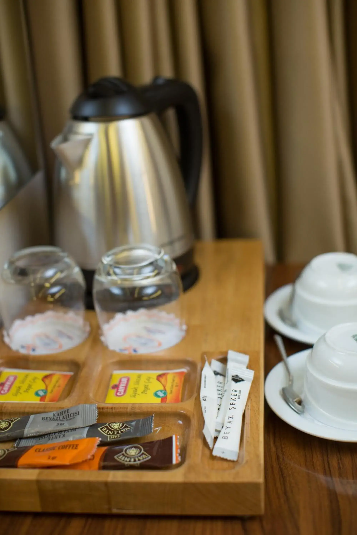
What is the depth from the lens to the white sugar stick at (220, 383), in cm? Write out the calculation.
Edges: (218, 360), (218, 414)
Real size across the view ≈ 5.9 cm
Size in pixels = 414 − 360 = 54 px
Focal length ≈ 560 px
Distance = focal length × real size ÷ size in pixels = 560 × 5.9 ÷ 54 = 61.2 cm
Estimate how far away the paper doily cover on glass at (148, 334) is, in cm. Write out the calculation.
Edges: (102, 330), (186, 330)
Real size across the view ≈ 10.7 cm
Size in pixels = 186 − 102 = 84 px
Distance = focal length × real size ÷ size in pixels = 560 × 10.7 ÷ 84 = 71.3 cm
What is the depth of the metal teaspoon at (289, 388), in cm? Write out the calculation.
Edges: (274, 335), (300, 414)
Real size across the view ≈ 8.9 cm
Size in pixels = √((300 − 274)² + (414 − 335)²) = 83 px
Distance = focal length × real size ÷ size in pixels = 560 × 8.9 ÷ 83 = 60.0 cm
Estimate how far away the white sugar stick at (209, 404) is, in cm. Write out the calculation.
Edges: (208, 363), (208, 445)
Real size across the view ≈ 8.4 cm
Size in pixels = 445 − 363 = 82 px
Distance = focal length × real size ÷ size in pixels = 560 × 8.4 ÷ 82 = 57.4 cm
